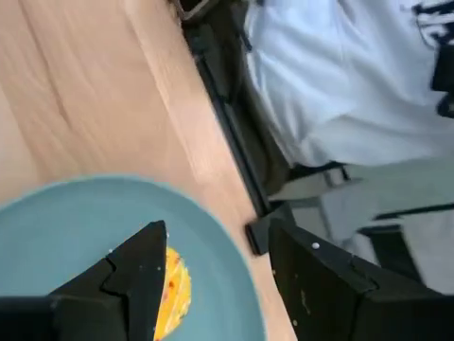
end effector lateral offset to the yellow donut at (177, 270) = 1.6 centimetres left
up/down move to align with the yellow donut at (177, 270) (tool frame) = 5.3 centimetres down
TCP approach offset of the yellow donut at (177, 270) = 4.6 centimetres
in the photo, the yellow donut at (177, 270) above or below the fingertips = below
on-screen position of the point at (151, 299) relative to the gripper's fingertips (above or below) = below
